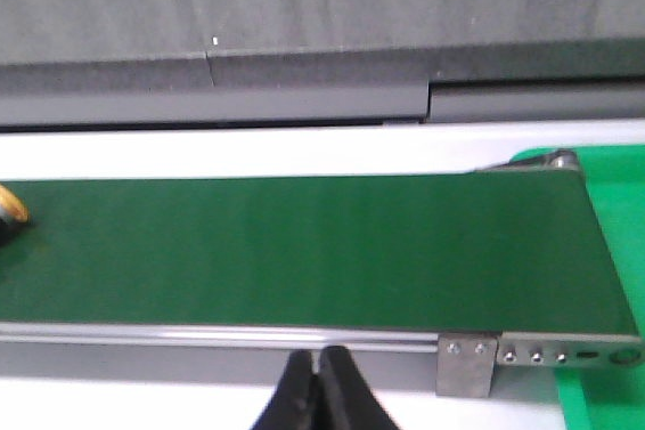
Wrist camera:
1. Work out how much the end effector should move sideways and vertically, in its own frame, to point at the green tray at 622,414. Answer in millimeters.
Go 188 millimeters right and 156 millimeters down.
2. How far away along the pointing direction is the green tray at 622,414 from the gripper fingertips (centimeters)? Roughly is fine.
Approx. 20 centimeters.
